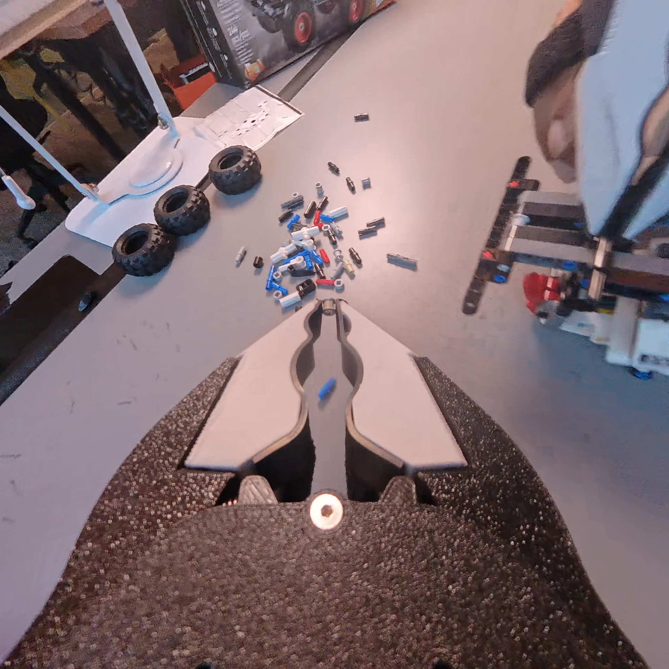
(1) Which is the more distant of the surface at (146, 191) and the surface at (324, 434)?
Solution: surface at (146, 191)
(2) Range to the surface at (609, 8) (cm)?
Solution: 10.1
(3) Tell me how far into the scene the surface at (344, 652) sits, measured from the camera. (Unit: cm)
Solution: 3.8
(4) How far away from the viewer does the surface at (334, 2) sit (cm)?
Solution: 38.3
(5) Please report the distance between the lens and the surface at (490, 30). (Unit: cm)
Solution: 33.1
(6) From this vantage point, how far off is the surface at (406, 236) (cm)?
Solution: 23.2
